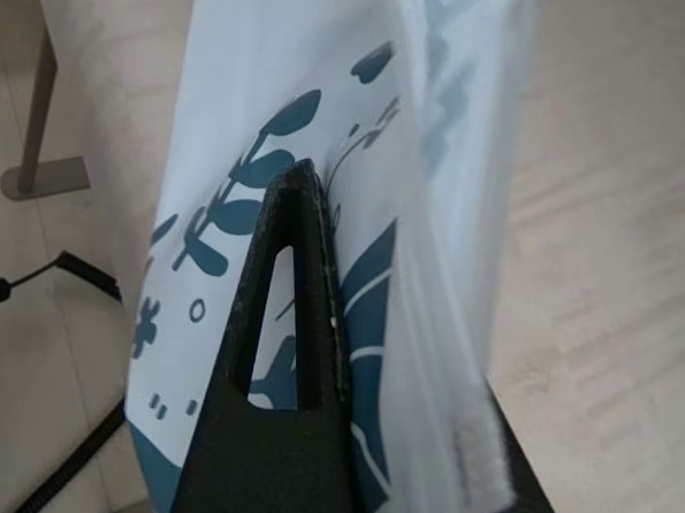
Need to know how much deeper pixel (55, 296) is than pixel (638, 145).
A. 128.3 centimetres B. 27.9 centimetres C. 275.1 centimetres D. 59.9 centimetres

D

Need to know how much deeper pixel (108, 360) is than pixel (669, 135).
A. 19.2 centimetres B. 105.1 centimetres C. 33.8 centimetres D. 59.6 centimetres

D

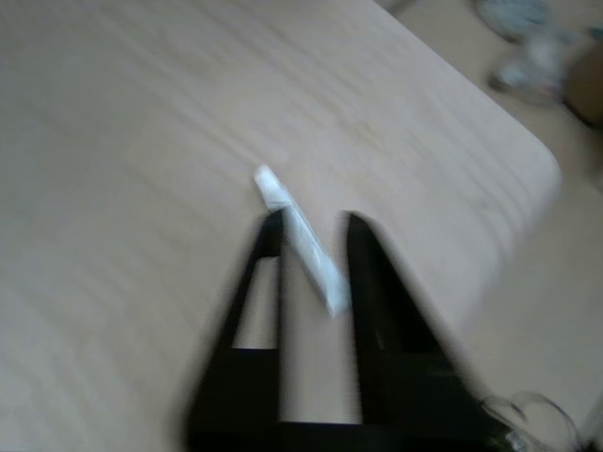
Need to know how much deeper pixel (483, 70) is than the tube located at (304, 245).
A. 559.7 centimetres B. 53.5 centimetres C. 117.1 centimetres D. 256.0 centimetres

C

